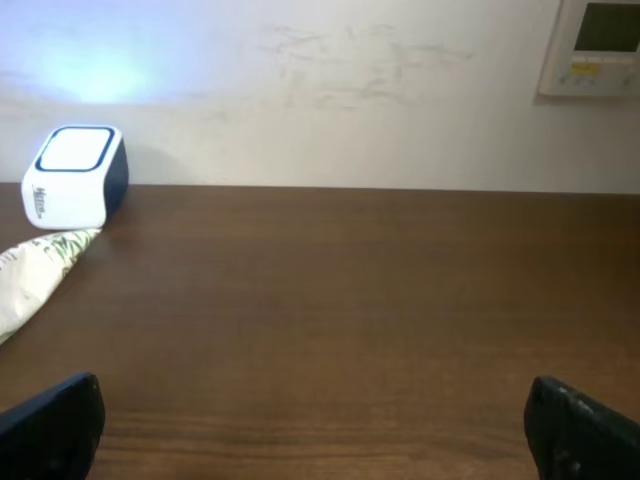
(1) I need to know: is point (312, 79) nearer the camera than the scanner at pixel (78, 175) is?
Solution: No
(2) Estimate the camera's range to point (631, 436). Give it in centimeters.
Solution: 6.7 cm
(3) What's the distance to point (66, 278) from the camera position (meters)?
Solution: 0.413 m
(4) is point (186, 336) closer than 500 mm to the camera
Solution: Yes
